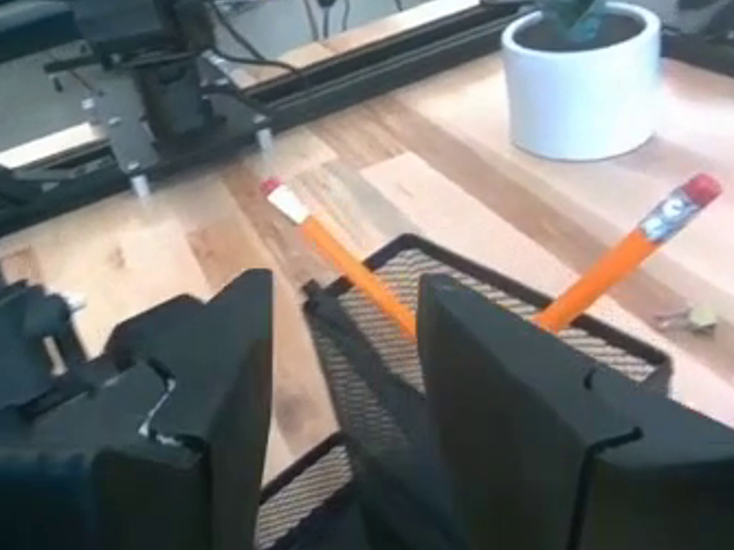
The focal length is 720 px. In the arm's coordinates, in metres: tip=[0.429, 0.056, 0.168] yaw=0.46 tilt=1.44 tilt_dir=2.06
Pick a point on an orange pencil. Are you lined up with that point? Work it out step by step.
Orange pencil: at (684, 203)
Spot straight below the gripper: below the image
Gap right in the image ≈ 0.080 m
Gap up in the image ≈ 0.058 m
Image right, in the arm's axes = (cos(yaw), sin(yaw)) = (cos(0.46), sin(0.46)) = (0.896, 0.444)
Image up, in the arm's axes = (-sin(yaw), cos(yaw)) = (-0.444, 0.896)
Move = gap right × image right + gap up × image up = 0.080 × (0.896, 0.444) + 0.058 × (-0.444, 0.896) = (0.046, 0.087) m
Target = tip + move = (0.429, 0.056) + (0.046, 0.087) = (0.475, 0.143) m
Distance to move = √(0.046² + 0.087²) = 0.098 m
Lined up (within 0.02 m)? 0.098 ≥ 0.02, so no
